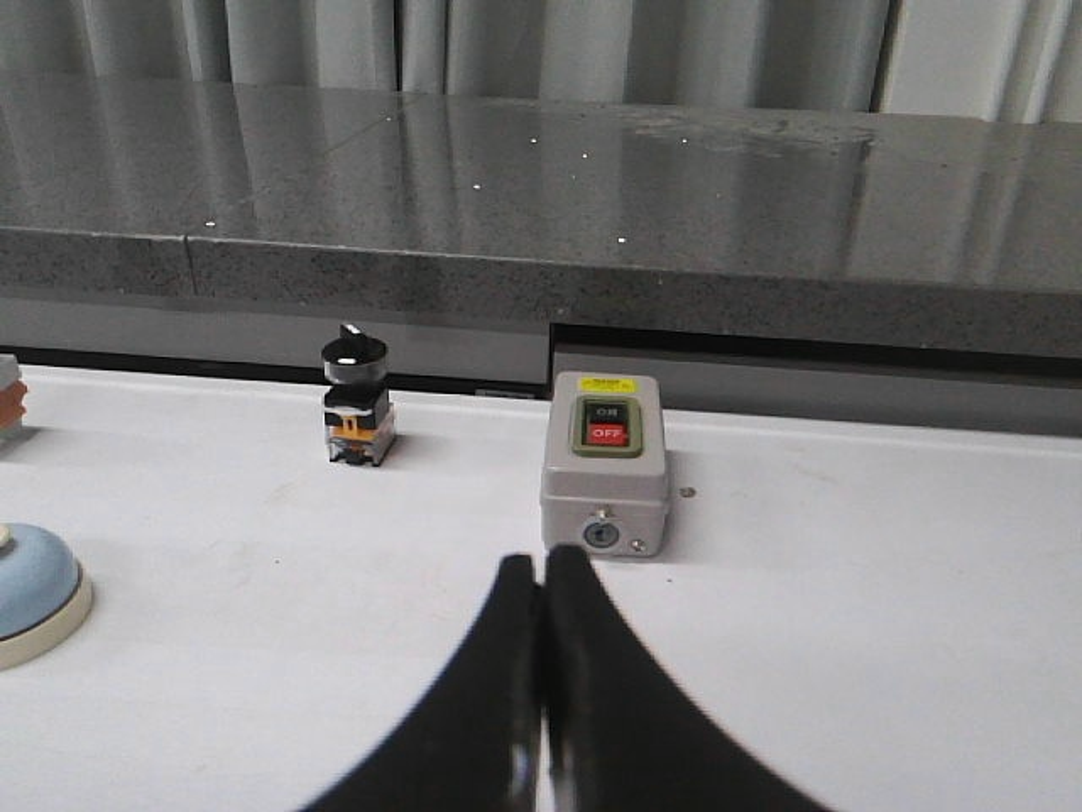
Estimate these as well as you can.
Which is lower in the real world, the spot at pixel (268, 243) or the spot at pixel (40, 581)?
The spot at pixel (40, 581) is lower.
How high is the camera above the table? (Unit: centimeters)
It's 24 centimetres up.
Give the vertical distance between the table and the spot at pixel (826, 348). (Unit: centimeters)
Its height is 4 centimetres.
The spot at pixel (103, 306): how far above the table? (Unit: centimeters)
It's 4 centimetres up.
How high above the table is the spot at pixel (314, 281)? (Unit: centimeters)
Its height is 7 centimetres.
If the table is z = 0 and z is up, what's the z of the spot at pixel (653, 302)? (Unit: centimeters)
It's 7 centimetres up.
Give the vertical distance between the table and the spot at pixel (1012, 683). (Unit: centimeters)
Its height is 0 centimetres.
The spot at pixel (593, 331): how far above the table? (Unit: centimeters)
It's 5 centimetres up.
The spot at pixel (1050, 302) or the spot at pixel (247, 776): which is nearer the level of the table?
It's the spot at pixel (247, 776).
